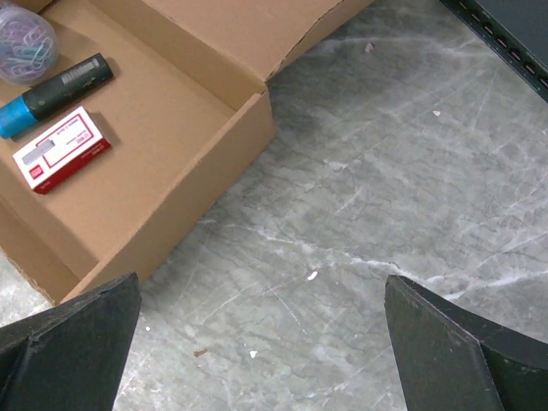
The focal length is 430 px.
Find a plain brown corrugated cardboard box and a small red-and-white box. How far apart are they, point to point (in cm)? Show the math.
Plain brown corrugated cardboard box: at (196, 53), depth: about 30.8 cm
Small red-and-white box: at (73, 142), depth: about 33.1 cm
Gap in the image plane: about 11.8 cm
Depth gap = 33.1 - 30.8 = 2.3 cm
Total distance = sqrt(gap in the image plane^2 + depth gap^2) = sqrt(11.8^2 + 2.3^2) = 12.0 cm
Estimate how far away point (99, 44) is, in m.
0.371
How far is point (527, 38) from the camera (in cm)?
29.7
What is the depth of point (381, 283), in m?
0.294
